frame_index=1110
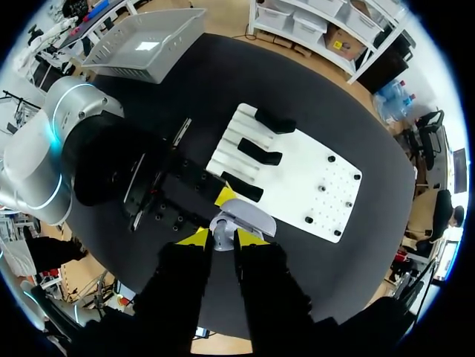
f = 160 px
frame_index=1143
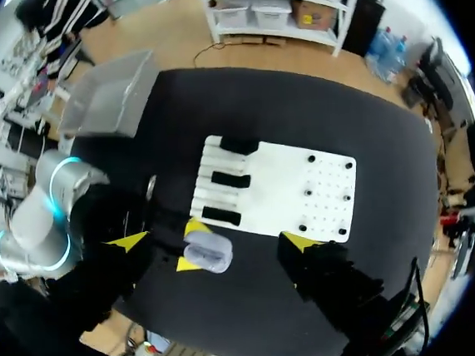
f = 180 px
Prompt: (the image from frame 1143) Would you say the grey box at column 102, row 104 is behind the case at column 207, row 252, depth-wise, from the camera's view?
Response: yes

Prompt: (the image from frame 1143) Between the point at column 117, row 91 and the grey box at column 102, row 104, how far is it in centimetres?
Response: 6.6cm

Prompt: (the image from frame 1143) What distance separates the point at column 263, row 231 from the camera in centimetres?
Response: 28.7cm

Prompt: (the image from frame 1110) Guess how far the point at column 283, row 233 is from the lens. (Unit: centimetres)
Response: 24.9cm

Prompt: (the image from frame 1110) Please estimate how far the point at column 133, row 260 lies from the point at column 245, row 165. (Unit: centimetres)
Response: 30.2cm

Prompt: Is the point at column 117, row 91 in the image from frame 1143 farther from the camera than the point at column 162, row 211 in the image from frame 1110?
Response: yes

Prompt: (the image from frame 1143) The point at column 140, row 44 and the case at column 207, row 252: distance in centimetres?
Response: 251.6cm

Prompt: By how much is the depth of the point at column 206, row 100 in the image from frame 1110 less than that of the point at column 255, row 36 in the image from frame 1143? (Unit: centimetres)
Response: 93.3cm

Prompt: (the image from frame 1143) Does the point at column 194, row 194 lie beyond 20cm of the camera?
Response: yes

